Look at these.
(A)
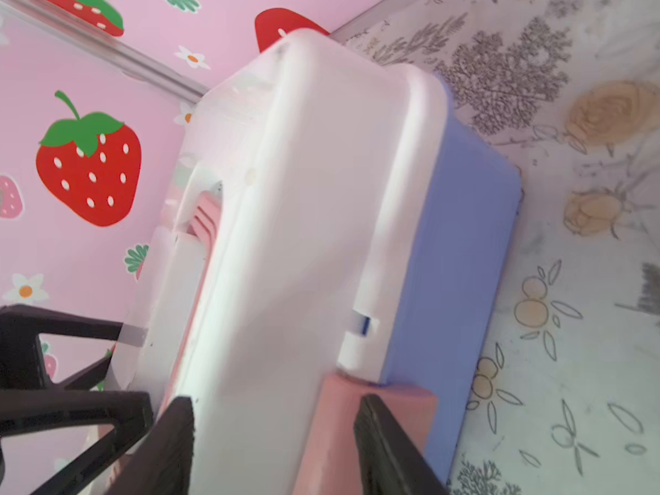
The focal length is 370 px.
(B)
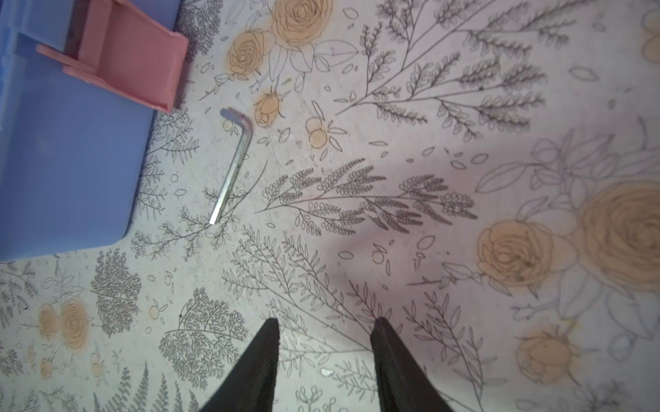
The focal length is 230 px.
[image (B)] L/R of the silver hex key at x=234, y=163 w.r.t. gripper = left
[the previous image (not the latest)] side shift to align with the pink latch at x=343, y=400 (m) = right by 0.022
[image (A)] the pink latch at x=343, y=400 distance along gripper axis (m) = 0.016
